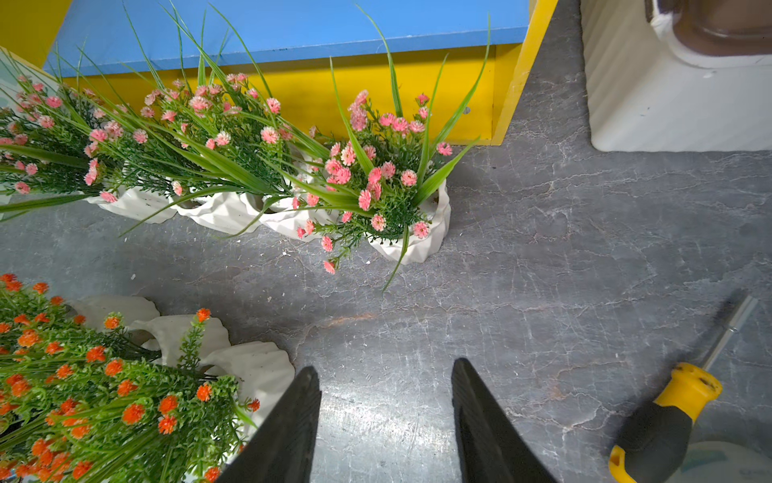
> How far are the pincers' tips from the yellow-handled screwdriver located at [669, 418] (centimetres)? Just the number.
27
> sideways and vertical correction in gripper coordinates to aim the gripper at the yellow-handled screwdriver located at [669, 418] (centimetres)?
right: 23 and down: 13
